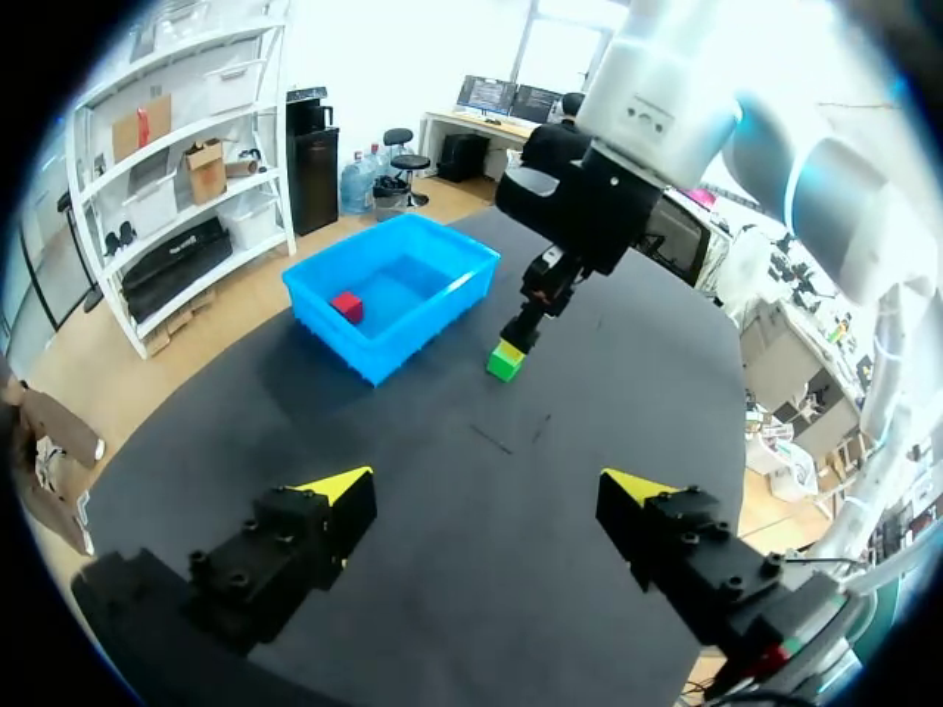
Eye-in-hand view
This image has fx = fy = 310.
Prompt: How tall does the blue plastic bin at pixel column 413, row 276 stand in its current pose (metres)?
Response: It stands 0.072 metres high.

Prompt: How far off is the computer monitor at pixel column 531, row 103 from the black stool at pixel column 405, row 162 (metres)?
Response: I'd say 1.319 metres.

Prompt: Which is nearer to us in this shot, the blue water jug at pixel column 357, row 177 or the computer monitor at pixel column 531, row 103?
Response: It looks like the blue water jug is nearer.

